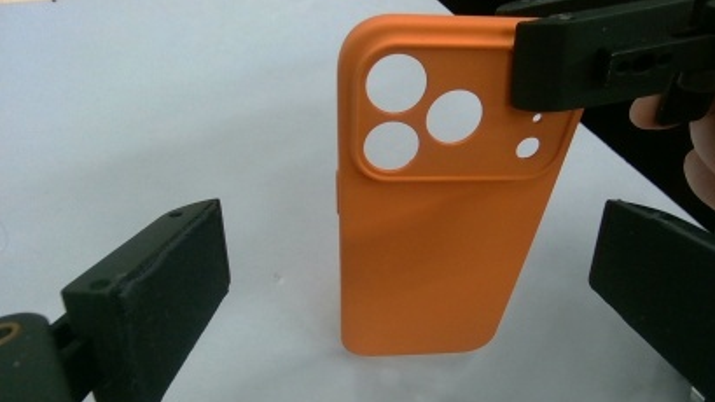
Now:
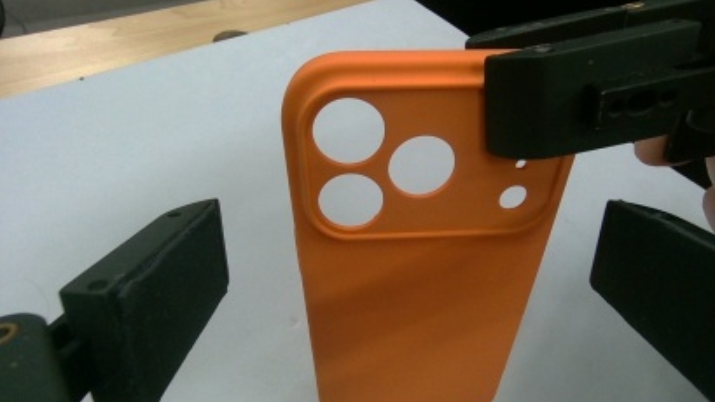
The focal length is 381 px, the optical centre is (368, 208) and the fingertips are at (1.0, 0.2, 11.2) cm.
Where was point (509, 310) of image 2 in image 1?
[515, 252]
